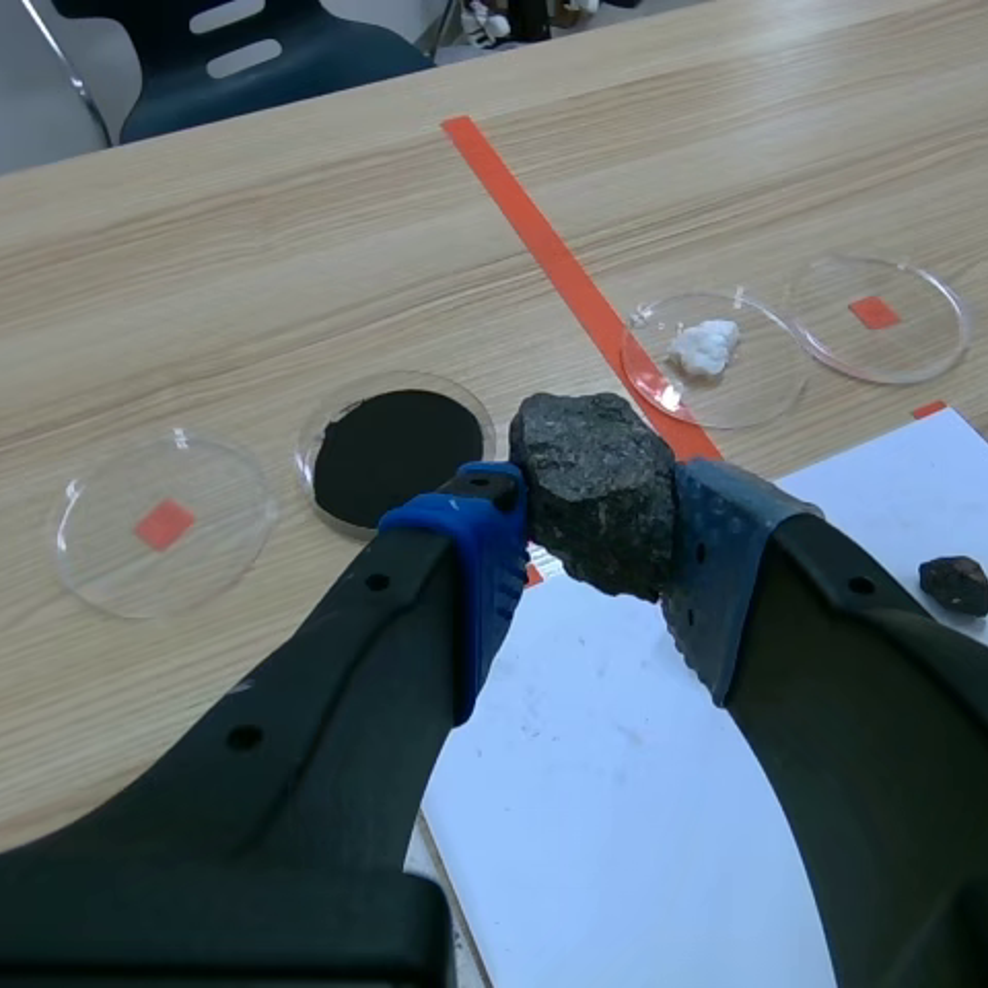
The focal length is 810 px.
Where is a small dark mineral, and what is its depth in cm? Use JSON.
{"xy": [597, 472], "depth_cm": 13.8}
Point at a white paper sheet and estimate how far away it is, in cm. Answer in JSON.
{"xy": [612, 834], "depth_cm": 27.4}
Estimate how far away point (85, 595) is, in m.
0.325
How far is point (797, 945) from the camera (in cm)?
25.5
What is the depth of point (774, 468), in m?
0.361
